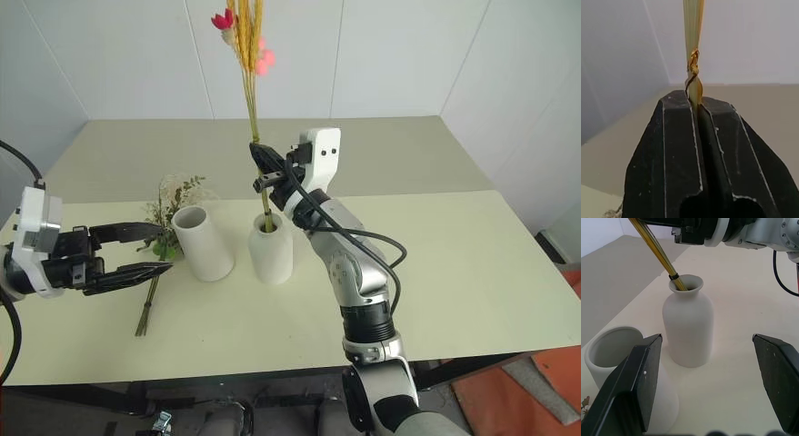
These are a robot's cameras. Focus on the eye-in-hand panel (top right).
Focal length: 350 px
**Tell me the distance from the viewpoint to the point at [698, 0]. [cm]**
8.7 cm

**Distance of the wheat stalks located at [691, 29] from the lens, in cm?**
8.7 cm

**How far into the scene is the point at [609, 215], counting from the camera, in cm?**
48.2 cm

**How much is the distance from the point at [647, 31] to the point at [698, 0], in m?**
0.776 m

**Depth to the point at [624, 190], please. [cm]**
6.4 cm

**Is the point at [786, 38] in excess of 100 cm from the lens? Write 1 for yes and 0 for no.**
0

